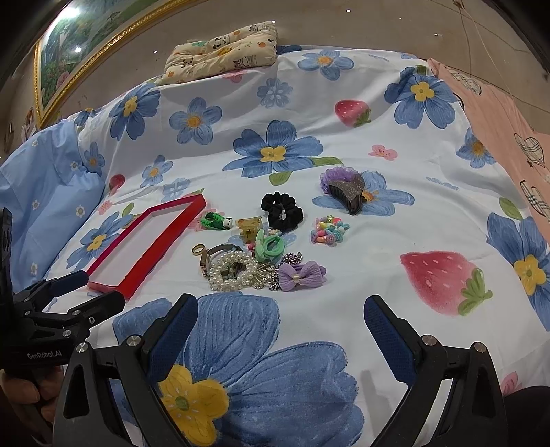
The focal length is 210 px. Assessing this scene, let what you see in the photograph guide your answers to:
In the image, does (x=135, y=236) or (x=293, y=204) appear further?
(x=135, y=236)

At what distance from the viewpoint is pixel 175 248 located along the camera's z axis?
1.132ft

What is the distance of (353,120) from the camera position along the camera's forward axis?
548 millimetres

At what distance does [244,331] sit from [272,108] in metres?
0.635

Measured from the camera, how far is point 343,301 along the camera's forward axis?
184 millimetres

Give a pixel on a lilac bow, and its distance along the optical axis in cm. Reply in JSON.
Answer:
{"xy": [301, 275], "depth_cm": 21.1}

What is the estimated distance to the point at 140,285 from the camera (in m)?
0.276

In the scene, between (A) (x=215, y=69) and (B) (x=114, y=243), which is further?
(A) (x=215, y=69)

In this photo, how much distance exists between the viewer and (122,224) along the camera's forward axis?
19.84 inches

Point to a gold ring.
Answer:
(198, 250)

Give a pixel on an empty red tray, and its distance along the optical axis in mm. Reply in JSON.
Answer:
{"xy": [161, 240], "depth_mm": 332}

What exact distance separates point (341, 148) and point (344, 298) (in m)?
0.481

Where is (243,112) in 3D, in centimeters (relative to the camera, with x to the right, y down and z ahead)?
(-11.7, -39.7, 59.0)

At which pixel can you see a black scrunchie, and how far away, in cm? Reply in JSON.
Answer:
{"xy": [282, 208], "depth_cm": 34.8}

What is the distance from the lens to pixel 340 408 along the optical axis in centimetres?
11.5

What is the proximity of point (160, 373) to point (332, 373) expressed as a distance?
128mm

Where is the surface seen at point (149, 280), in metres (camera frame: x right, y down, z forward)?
(-0.205, 0.070, 0.282)

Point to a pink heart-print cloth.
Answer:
[498, 113]

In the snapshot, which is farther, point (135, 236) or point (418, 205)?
point (135, 236)

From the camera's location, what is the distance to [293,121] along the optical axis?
1.943 ft

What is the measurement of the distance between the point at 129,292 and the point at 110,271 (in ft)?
0.528

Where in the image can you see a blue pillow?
(45, 192)

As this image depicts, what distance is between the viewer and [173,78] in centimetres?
52.5
